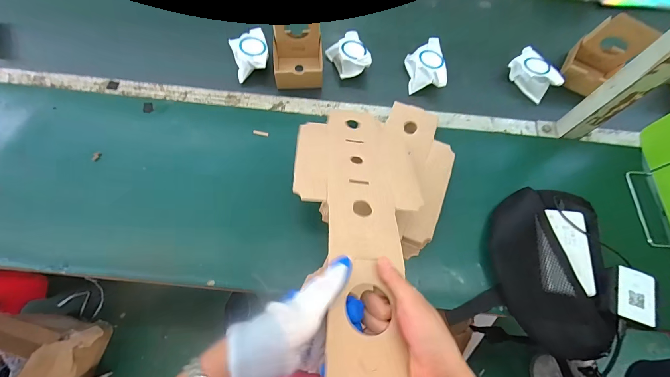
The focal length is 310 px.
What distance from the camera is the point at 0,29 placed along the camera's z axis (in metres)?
0.72

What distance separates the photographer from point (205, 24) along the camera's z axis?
1197mm

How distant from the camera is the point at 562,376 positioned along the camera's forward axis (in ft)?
3.67

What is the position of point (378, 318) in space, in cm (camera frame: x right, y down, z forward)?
(4.7, 13.9, 33.7)

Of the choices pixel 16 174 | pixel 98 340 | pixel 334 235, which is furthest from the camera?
pixel 98 340

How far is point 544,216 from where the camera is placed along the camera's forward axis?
0.54 m

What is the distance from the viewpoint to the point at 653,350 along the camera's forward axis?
1266mm

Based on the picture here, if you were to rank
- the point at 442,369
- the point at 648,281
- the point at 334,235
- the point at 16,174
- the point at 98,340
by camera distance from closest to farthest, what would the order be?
1. the point at 442,369
2. the point at 334,235
3. the point at 648,281
4. the point at 16,174
5. the point at 98,340

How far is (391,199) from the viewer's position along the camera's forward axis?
44.7 centimetres

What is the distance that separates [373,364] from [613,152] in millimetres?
682

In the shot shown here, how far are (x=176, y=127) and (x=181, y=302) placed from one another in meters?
0.85

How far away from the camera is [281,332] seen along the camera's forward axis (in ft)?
0.97

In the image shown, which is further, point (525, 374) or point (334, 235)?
point (525, 374)

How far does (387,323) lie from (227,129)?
1.572ft

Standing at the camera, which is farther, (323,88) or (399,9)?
(399,9)

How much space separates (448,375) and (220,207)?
1.464ft

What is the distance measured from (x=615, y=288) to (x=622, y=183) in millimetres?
255

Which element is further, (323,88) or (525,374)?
(525,374)

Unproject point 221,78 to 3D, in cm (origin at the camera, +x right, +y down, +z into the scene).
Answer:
(-44.1, -43.0, 122.8)

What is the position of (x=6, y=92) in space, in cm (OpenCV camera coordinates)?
(-67.9, -19.7, 65.0)

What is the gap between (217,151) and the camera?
613mm

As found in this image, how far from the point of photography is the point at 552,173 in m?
0.68

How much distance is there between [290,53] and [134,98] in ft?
1.10
